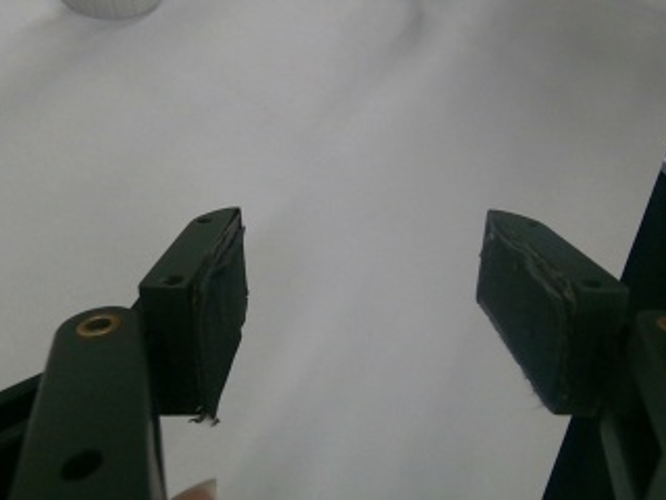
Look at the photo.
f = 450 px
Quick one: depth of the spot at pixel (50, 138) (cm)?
Looks like 21.2 cm.
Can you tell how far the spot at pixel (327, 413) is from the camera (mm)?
Maybe 186 mm.
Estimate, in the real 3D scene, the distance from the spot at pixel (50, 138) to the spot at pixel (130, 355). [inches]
Around 7.5 in, point to point.
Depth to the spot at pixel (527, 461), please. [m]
Roughly 0.193 m from the viewpoint.
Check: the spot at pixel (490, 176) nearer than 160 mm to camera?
no
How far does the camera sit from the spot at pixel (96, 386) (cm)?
Estimated at 6.2 cm.
